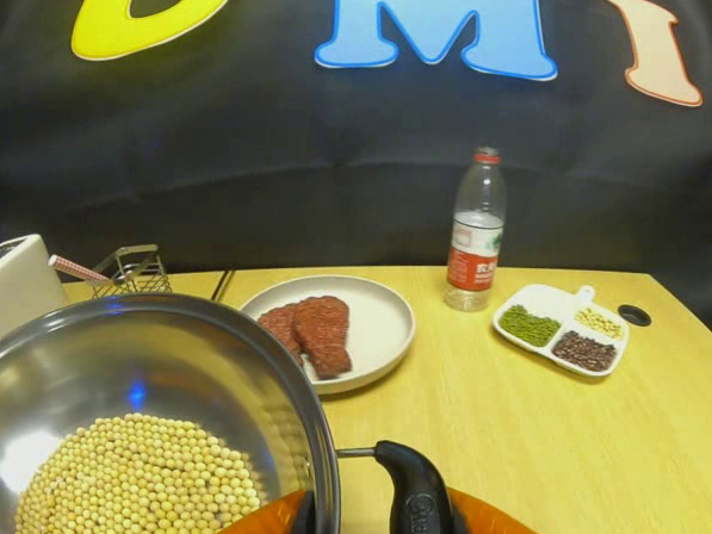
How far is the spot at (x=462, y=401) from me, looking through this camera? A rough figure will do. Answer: 33 centimeters
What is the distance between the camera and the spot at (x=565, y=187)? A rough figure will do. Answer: 53 centimeters
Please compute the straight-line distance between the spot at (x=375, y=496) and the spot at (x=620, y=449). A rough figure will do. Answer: 23 centimeters
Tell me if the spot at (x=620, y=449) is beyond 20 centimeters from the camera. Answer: yes
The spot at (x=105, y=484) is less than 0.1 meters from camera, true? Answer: no
